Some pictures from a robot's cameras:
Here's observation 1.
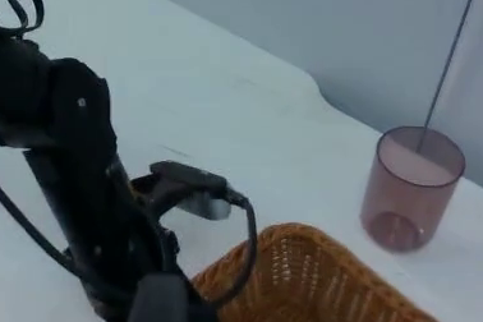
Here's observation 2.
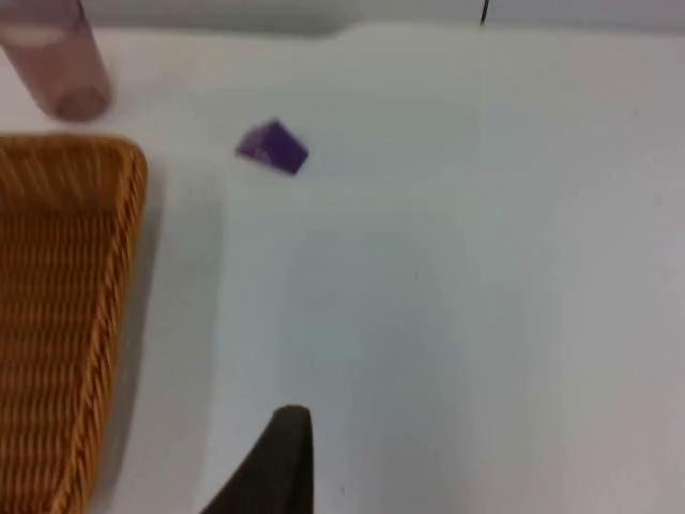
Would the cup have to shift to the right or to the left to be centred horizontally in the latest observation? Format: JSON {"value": "right"}
